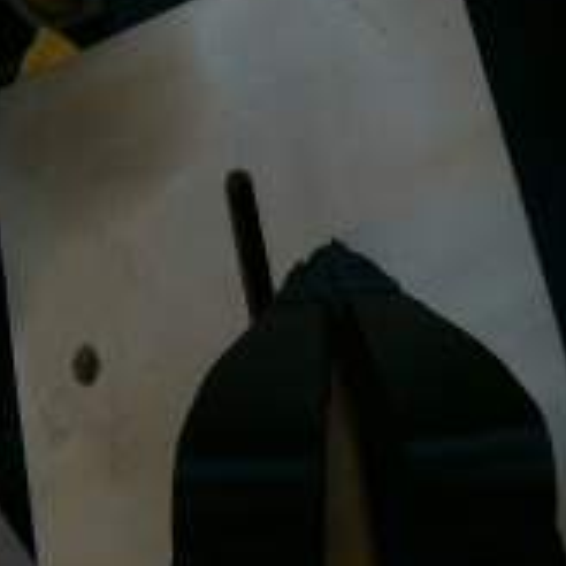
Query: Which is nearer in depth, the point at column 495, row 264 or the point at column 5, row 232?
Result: The point at column 495, row 264.
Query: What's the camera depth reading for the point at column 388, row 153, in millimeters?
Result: 155 millimeters.
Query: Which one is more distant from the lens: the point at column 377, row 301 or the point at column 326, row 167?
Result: The point at column 326, row 167.
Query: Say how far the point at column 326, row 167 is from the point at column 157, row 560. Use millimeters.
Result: 95 millimeters.
